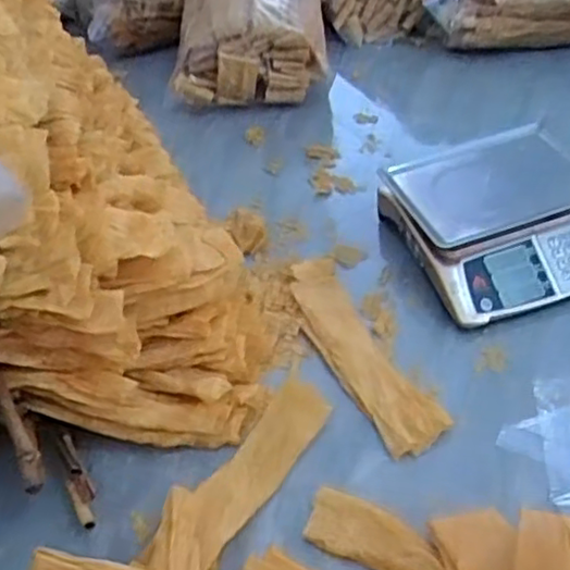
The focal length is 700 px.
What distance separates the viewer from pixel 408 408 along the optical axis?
0.933 m

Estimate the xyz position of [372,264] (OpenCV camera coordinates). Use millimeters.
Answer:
(150, -34, 1203)

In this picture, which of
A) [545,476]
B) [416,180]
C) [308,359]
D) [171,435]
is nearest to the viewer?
[545,476]

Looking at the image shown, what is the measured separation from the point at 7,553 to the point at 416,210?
2.423ft

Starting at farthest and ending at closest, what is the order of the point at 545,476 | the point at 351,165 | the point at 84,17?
the point at 84,17, the point at 351,165, the point at 545,476

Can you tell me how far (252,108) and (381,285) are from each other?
606 millimetres

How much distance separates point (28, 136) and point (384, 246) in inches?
23.99

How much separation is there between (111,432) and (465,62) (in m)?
1.160

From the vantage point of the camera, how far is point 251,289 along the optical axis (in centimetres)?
114.7

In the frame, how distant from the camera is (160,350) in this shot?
95.4 cm

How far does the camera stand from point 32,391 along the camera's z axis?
2.886 feet

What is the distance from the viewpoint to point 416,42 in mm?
1687

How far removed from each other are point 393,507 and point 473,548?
0.152 meters

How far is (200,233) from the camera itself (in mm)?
1044

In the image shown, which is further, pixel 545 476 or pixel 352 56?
pixel 352 56

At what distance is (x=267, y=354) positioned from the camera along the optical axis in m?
1.056

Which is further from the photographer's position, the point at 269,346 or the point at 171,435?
the point at 269,346

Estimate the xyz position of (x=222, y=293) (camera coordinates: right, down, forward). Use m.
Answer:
(-0.086, 0.013, 0.995)

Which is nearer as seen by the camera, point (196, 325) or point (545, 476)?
point (545, 476)

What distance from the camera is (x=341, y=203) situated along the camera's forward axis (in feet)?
4.348

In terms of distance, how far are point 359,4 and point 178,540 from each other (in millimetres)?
1351

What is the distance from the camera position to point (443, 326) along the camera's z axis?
1.052m

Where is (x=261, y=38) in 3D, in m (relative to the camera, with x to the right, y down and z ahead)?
(-0.044, -0.499, 1.512)
